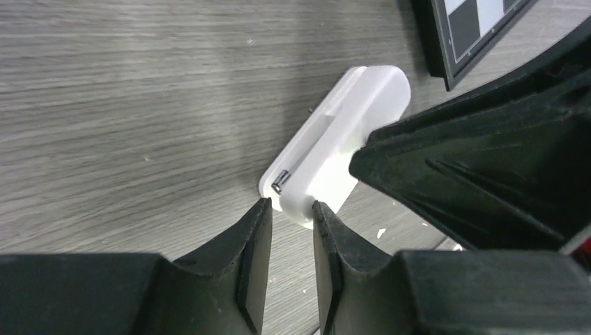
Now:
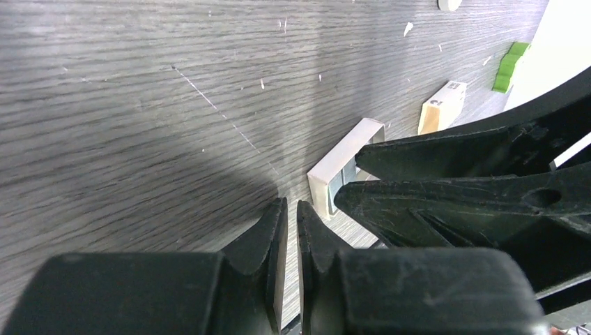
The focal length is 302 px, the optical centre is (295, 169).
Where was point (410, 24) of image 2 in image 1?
[383, 229]
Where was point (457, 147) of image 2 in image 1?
moved
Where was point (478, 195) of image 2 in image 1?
moved
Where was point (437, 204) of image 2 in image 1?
moved
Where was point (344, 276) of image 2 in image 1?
on the gripper
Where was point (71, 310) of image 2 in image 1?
on the gripper
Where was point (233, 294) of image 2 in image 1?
on the gripper
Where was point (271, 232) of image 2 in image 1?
on the gripper
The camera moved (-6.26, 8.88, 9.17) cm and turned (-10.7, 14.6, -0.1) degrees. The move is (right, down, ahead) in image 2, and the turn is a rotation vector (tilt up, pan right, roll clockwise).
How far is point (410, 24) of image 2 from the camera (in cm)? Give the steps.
Same point in image 1: (383, 229)
Lens distortion: small
Corrected for the turn = (383, 229) rotated by (10.7, -14.6, 0.1) degrees = (303, 170)
Disparity in y = 170 − 24 = 146 px
Pixels from centre = 170 − 169 = 1 px
Depth = (focal length × move down − pixels from centre × move ahead) / disparity = (302 × 8.88 − 1 × 9.17) / 146 = (2681.76 − 9.17) / 146 = 2672.59 / 146 = 18.3 cm
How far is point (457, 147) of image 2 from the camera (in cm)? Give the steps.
Same point in image 1: it moved, so can't triangulate
Depth by eye ≈ 14.8 cm
